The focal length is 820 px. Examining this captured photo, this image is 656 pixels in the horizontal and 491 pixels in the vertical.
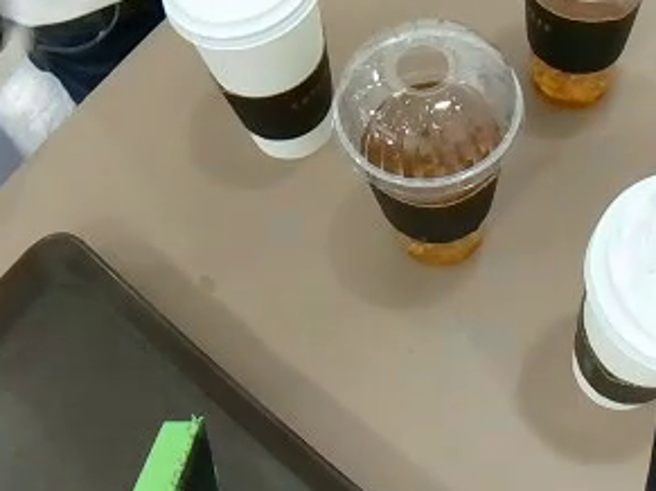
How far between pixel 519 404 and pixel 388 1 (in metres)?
0.315

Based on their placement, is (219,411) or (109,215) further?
(109,215)

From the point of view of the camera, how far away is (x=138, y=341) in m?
0.524

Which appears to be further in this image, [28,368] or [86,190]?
[86,190]

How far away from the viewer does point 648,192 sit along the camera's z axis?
1.110 ft

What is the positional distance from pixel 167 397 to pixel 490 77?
0.924ft

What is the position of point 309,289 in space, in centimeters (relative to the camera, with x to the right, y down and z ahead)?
(-1.1, 2.8, 52.3)

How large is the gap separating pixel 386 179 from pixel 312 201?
0.550 ft

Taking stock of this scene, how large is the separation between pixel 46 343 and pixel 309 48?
0.873 feet

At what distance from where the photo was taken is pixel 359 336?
50.6 centimetres

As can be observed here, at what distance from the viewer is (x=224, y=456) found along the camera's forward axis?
48.5 centimetres

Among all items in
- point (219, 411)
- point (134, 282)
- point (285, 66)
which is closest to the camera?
point (285, 66)

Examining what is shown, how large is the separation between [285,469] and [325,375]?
6.4 centimetres

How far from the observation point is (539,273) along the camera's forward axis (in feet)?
1.655

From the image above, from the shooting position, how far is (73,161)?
23.16 inches

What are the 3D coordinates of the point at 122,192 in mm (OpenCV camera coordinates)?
(-146, -37, 571)

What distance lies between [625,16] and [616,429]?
0.796ft

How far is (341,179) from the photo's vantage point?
0.550 metres

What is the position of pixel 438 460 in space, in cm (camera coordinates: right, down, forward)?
(6.6, 12.7, 47.0)

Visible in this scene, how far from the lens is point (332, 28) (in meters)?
0.599

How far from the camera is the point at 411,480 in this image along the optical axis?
18.40 inches

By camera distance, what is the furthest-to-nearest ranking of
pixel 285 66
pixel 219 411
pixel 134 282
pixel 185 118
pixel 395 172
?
1. pixel 185 118
2. pixel 134 282
3. pixel 219 411
4. pixel 285 66
5. pixel 395 172
